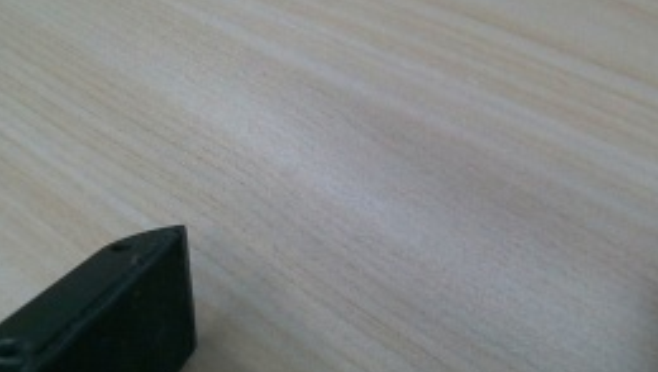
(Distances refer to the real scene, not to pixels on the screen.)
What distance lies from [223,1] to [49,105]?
4.8 cm

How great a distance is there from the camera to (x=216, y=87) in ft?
0.428

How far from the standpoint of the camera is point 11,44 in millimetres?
144

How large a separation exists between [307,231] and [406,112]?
3.5 cm

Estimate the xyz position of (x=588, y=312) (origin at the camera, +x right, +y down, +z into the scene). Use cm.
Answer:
(4.8, 2.3, 9.5)

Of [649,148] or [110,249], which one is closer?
[110,249]

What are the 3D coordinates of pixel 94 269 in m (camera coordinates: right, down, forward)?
(-0.029, 0.011, 0.072)

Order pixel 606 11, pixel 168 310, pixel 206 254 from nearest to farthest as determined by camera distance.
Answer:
pixel 168 310
pixel 206 254
pixel 606 11

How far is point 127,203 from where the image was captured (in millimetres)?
118

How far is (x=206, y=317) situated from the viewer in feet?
0.341

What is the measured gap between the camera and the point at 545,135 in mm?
115

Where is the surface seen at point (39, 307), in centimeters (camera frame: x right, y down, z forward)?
(-3.2, 1.3, 6.4)

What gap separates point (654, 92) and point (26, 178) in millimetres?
138

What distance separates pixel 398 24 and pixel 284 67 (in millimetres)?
30

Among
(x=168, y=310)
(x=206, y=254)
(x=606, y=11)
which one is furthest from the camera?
(x=606, y=11)

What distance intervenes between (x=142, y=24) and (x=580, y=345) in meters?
0.123

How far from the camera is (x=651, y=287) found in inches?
3.78

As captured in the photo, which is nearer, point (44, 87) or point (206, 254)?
point (206, 254)

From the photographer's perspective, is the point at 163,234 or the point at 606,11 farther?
the point at 606,11

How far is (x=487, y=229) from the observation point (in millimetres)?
106

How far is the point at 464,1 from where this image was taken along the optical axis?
0.447ft

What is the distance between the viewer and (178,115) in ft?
0.418
